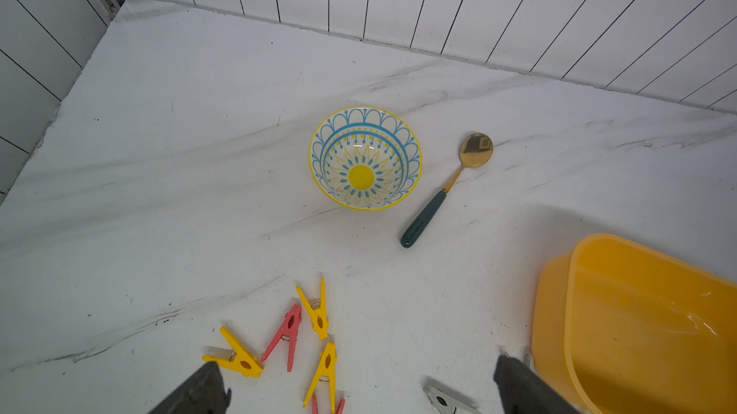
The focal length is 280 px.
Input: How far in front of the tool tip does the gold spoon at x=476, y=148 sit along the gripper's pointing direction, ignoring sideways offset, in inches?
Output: 11.4 inches
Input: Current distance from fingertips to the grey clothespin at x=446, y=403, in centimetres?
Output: 23.0 centimetres
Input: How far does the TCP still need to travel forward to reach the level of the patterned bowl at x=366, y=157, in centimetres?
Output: 27.1 centimetres
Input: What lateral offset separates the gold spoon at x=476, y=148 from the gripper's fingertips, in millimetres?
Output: 162 millimetres right
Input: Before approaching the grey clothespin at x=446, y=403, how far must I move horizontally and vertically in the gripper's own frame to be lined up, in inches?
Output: 3.6 inches right and 7.3 inches down
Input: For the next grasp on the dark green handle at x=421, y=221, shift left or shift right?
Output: right
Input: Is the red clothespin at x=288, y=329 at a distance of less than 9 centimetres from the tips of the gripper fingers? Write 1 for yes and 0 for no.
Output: 0
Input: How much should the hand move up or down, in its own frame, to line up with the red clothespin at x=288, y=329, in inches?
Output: 5.1 inches down
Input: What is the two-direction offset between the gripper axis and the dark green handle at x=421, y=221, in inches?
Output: 3.2 inches right and 2.6 inches down
